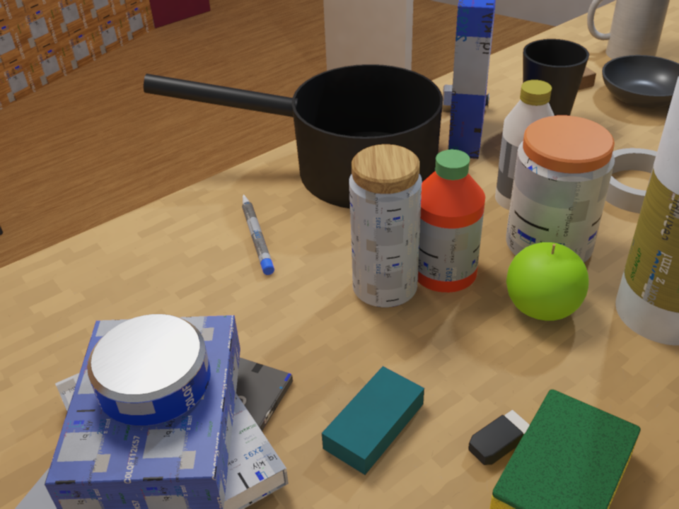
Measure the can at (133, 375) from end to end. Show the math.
Real size: about 8.2 cm
Opposite edges: (93, 389), (206, 351)
Size in pixels = sqrt((206 - 93)^2 + (389 - 351)^2) = 119 px
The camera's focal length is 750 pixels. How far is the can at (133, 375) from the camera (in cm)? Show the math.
Distance = focal length * real size / size in pixels = 750 * 8.2 / 119 = 51.7 cm
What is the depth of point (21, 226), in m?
2.374
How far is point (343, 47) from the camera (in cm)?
281.8
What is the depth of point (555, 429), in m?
0.570
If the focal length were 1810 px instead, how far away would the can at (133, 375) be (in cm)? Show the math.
Distance = focal length * real size / size in pixels = 1810 * 8.2 / 119 = 124.7 cm
